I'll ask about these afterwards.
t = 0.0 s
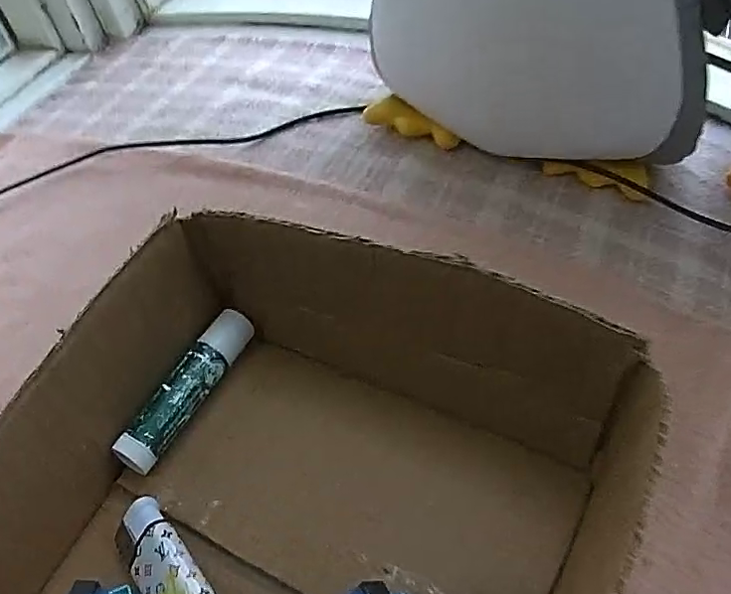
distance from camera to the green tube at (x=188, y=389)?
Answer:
21.1 centimeters
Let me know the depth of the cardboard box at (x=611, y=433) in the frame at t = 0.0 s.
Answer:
17.7 centimeters
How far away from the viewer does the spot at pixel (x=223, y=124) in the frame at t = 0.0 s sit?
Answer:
36.9 centimeters
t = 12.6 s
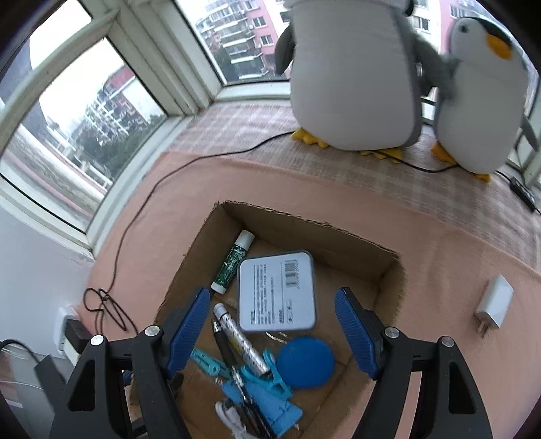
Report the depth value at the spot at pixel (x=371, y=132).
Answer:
20.0 centimeters
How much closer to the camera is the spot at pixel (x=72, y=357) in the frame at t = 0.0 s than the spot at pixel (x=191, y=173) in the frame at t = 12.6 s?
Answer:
14.4 centimeters
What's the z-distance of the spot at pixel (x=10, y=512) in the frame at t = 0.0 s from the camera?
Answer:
16.5 centimeters
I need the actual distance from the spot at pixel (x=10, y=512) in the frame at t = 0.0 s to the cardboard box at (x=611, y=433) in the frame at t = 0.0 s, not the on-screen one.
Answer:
19.4 centimeters
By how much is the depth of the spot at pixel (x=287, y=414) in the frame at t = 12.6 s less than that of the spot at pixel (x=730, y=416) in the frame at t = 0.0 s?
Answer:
6.9 centimeters
